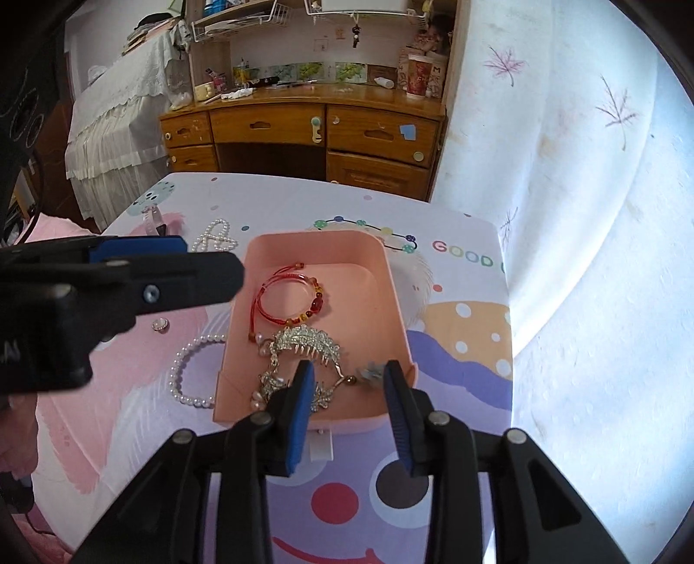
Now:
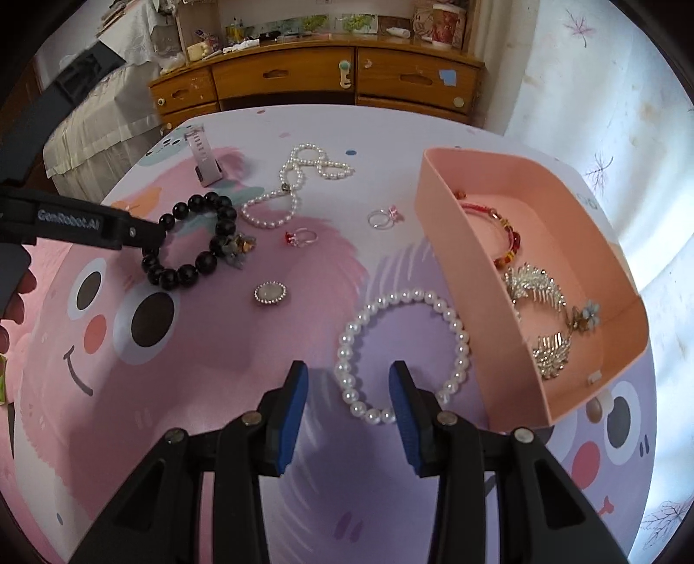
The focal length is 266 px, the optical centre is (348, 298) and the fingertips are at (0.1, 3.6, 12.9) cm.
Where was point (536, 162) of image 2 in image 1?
[370, 234]
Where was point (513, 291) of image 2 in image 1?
[278, 344]
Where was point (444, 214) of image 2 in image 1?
[243, 287]
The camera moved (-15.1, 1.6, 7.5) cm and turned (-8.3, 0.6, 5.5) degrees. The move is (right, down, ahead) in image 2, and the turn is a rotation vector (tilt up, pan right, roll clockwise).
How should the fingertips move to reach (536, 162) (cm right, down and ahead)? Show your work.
Match in image 1: (370, 234)
Lens distortion: too large to triangulate
Depth ≈ 15.9 cm
Right of the camera ≈ 15.7 cm
Down from the camera ≈ -11.5 cm
Offset = (right, down, depth) - fingertips = (15.7, -11.5, 15.9) - (0.1, 3.6, 12.9) = (15.6, -15.1, 3.0) cm
Would the fingertips close on that exact spot? no
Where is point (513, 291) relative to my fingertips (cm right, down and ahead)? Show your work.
Match in image 1: (278, 344)
Lens distortion: too large to triangulate
Depth ≈ 13.2 cm
Right of the camera ≈ 9.5 cm
Down from the camera ≈ -0.4 cm
Offset = (right, down, depth) - fingertips = (9.5, -0.4, 13.2) - (0.1, 3.6, 12.9) = (9.4, -4.0, 0.3) cm
Would the fingertips close on that exact spot? no
